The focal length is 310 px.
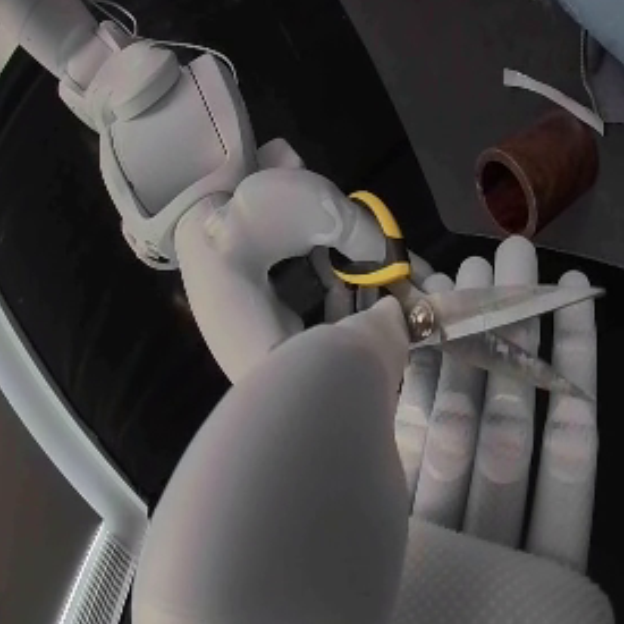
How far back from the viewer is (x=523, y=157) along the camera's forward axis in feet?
0.74

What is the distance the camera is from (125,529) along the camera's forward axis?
107.2 cm

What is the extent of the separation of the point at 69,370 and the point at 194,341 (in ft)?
1.82

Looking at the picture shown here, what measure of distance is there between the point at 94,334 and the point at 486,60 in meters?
1.30

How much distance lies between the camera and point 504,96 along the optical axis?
30.7 cm

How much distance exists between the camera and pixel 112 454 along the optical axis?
45.23 inches

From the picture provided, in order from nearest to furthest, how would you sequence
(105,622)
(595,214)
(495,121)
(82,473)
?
(595,214), (495,121), (105,622), (82,473)

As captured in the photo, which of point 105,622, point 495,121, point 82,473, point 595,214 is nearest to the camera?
point 595,214

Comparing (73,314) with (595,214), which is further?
(73,314)

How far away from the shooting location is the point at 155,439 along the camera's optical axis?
3.810 ft

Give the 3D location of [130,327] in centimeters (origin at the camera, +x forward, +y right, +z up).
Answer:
(105.8, -68.0, -3.0)

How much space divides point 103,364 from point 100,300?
0.652ft

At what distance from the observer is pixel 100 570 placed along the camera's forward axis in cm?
87.5

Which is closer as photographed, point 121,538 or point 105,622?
point 105,622

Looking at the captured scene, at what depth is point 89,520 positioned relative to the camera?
967 mm

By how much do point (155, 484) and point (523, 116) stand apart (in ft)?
5.10

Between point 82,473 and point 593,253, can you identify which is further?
point 82,473

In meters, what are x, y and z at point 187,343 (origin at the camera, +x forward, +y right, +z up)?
(1.097, -0.462, -0.084)

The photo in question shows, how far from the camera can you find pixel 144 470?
118.8 cm

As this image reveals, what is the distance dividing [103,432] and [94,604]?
0.56 m

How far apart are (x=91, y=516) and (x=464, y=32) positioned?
5.241 feet

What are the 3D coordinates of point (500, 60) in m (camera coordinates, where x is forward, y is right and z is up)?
(0.284, 0.211, 0.248)

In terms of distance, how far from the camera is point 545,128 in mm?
234
